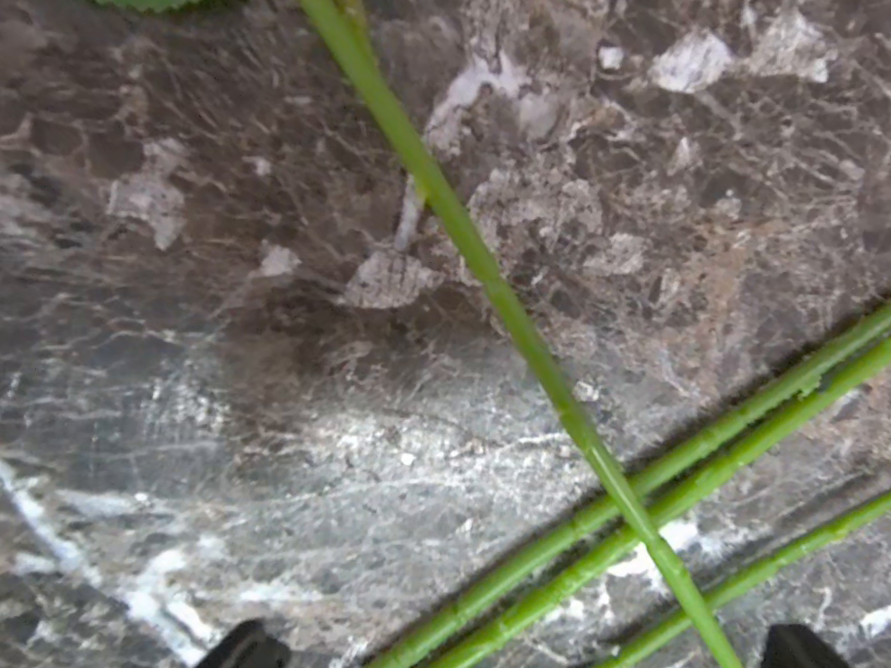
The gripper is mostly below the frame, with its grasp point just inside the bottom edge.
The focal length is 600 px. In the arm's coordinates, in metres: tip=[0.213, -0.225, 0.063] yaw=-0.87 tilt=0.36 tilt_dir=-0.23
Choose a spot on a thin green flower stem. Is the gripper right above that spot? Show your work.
Thin green flower stem: at (568, 406)
Where the gripper would land: (458, 483)
Error right in the picture ≈ 0.021 m
Error up in the picture ≈ 0.023 m
Picture right, in the arm's axes = (cos(yaw), sin(yaw)) = (cos(-0.87), sin(-0.87)) = (0.645, -0.764)
Picture up, in the arm's axes = (-sin(yaw), cos(yaw)) = (0.764, 0.645)
Move = error right × picture right + error up × picture up = 0.021 × (0.645, -0.764) + 0.023 × (0.764, 0.645) = (0.031, -0.001) m
New position = tip + move = (0.213, -0.225) + (0.031, -0.001) = (0.244, -0.226) m
Length of the move = √(0.031² + (-0.001)²) = 0.031 m
Lined up (within 0.02 m)? 0.031 ≥ 0.02, so no
